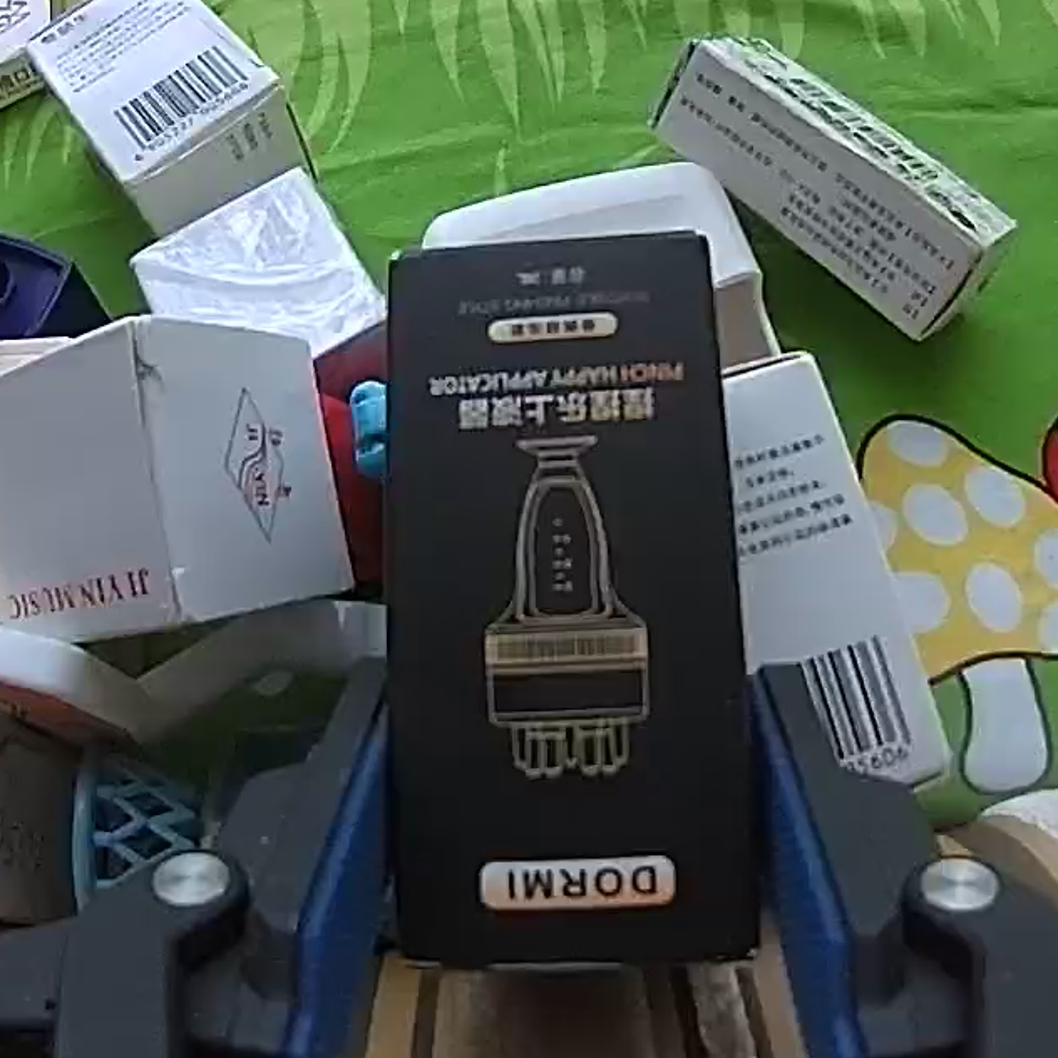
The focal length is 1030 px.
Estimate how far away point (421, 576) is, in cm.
10.9
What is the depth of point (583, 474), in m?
0.112
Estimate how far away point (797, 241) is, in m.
0.199
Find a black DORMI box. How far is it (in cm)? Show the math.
Pixel: (570, 739)
Endpoints: (389, 613), (737, 593)
Span in the image = √((737 − 389)² + (613 − 593)²) = 349 px
Real span ≈ 3.7 cm
Depth = focal length × real span / span in the image = 1030 × 3.7 / 349 = 10.9 cm
